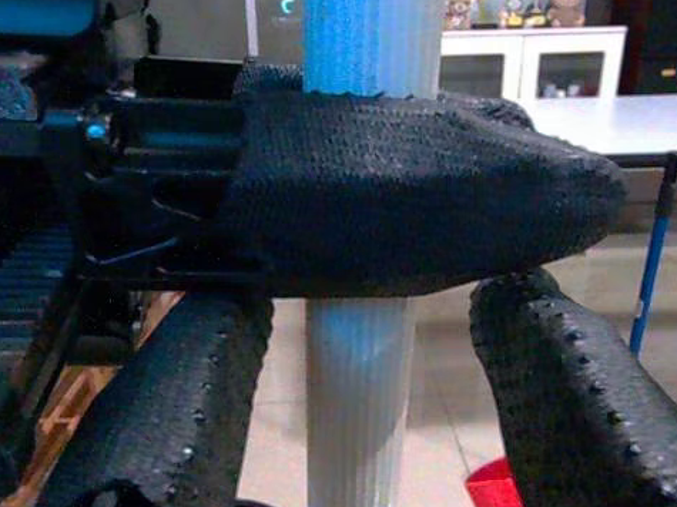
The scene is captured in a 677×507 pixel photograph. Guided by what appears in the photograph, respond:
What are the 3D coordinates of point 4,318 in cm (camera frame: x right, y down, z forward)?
(-4.8, 0.9, 8.1)

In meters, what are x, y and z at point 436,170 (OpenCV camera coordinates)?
(0.014, -0.012, 0.083)

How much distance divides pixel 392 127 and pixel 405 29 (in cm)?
1.5

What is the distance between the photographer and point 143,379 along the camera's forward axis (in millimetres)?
66

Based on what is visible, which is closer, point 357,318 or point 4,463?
point 4,463

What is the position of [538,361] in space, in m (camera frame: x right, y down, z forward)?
(0.027, 0.014, 0.078)

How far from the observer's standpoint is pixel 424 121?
8.6cm

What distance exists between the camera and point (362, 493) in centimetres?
12.4

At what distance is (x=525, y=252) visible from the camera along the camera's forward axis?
0.303 feet

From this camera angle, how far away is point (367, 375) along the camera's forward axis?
0.365 ft

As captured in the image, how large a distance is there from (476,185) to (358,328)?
36mm

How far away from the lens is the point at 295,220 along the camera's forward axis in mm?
82

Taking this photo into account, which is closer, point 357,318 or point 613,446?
point 613,446

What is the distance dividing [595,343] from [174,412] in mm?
52

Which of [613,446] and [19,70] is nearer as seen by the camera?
[613,446]

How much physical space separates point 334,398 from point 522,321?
46mm

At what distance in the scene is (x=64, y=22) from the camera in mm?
88

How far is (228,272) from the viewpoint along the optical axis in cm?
8.7

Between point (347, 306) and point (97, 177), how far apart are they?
4.8cm

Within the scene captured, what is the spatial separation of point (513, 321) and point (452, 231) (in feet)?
0.052

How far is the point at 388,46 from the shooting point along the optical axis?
0.085m
